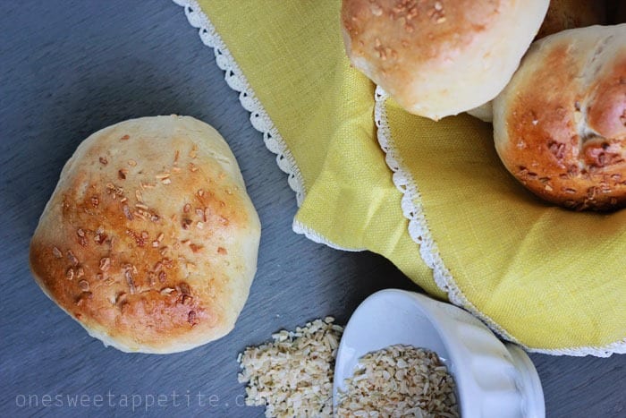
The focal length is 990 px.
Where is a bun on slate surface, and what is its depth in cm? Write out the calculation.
Position in the image: (150, 235)
Edges: (136, 350), (163, 117)
Span in pixels = √((163 − 136)² + (350 − 117)²) = 235 px
True span ≈ 9.5 cm
Depth = focal length × true span / span in pixels = 990 × 9.5 / 235 = 40.0 cm
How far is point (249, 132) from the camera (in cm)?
44.4
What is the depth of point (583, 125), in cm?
35.8
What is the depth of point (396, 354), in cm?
42.3
